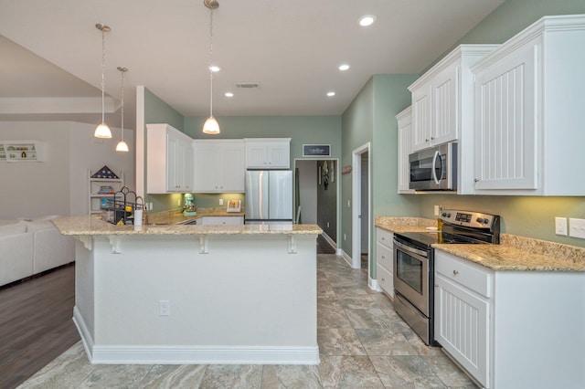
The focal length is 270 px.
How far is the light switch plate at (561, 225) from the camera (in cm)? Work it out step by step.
Opposite edges: (560, 216), (561, 235)
True span ≈ 12.4 cm
Span in pixels = √((561 - 560)² + (235 - 216)²) = 19 px
Distance from the camera = focal length · true span / span in pixels = 270 · 12.4 / 19 = 176.2 cm
